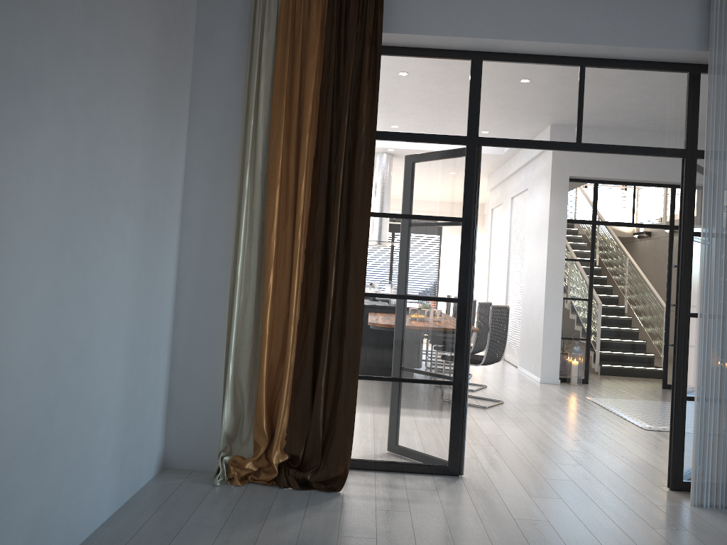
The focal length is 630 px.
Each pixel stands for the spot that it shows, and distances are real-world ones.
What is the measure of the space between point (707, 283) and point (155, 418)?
3.30 meters

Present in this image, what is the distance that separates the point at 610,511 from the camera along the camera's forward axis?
349 cm

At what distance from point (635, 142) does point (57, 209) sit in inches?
133

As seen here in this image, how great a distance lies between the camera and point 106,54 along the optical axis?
265cm

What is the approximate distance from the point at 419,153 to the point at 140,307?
6.34 ft

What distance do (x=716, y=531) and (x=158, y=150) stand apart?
3543mm

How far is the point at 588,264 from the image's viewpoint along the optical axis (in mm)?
8343

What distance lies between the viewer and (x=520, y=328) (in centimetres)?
947

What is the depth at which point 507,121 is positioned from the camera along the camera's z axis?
4031 millimetres

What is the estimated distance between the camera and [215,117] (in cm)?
383

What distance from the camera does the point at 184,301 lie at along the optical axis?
3788 millimetres

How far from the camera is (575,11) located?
151 inches

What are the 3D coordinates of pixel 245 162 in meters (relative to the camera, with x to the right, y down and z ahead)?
(-0.71, -0.56, 3.78)

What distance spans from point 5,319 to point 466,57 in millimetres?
3084

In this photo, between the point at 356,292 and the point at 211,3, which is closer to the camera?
the point at 356,292

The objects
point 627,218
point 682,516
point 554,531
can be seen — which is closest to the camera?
point 554,531

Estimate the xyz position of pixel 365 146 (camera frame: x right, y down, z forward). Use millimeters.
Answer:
(10, -640, 3677)

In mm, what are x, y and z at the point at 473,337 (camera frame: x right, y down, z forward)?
(2136, 1586, 12254)

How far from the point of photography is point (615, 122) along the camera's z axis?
402 centimetres

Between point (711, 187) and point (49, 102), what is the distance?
352cm

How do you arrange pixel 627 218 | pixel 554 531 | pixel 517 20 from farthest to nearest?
pixel 627 218 > pixel 517 20 > pixel 554 531

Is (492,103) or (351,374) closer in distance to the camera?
(351,374)
